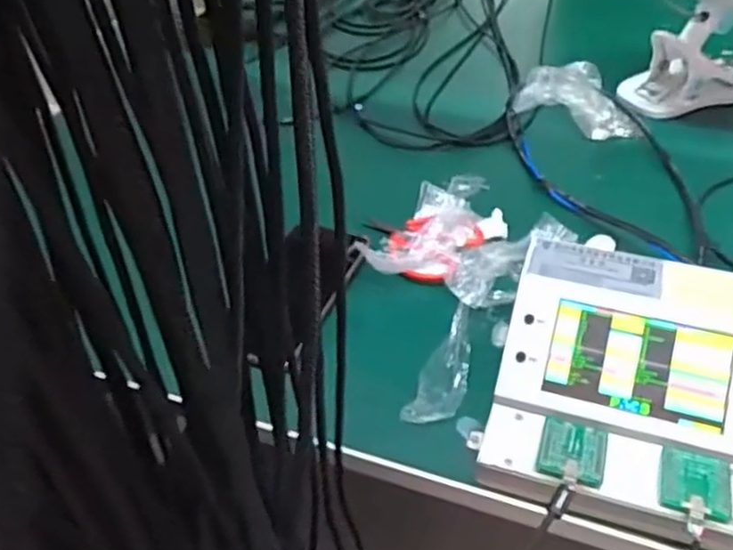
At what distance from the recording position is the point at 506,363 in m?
0.457

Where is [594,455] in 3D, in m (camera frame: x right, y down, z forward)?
(0.140, 0.110, 0.421)

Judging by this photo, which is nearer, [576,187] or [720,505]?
[720,505]

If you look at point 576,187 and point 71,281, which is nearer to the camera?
point 71,281

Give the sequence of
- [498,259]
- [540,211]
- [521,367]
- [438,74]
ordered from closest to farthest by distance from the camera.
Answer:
[521,367], [498,259], [540,211], [438,74]

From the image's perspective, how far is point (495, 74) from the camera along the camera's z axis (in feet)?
2.788

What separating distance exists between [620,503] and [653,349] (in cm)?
10.0

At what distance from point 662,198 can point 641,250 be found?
0.097 meters

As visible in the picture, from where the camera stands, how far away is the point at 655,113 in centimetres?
78.2

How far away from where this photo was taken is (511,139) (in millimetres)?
739

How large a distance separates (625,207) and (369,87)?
1.151 feet

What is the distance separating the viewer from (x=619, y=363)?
442 millimetres

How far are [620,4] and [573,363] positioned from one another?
741mm

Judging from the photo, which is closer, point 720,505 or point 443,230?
point 720,505

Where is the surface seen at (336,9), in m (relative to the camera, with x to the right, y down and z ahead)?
(-0.043, -0.391, 1.005)

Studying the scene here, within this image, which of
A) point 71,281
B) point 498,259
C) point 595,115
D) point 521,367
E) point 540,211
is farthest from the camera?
point 595,115

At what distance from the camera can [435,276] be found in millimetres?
583

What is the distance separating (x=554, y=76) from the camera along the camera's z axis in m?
0.763

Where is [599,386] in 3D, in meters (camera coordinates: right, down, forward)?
(0.151, 0.072, 0.441)

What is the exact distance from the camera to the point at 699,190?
665 mm

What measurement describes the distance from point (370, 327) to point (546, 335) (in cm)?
15.2

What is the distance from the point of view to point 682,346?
17.12 inches

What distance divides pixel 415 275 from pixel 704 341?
0.761 feet
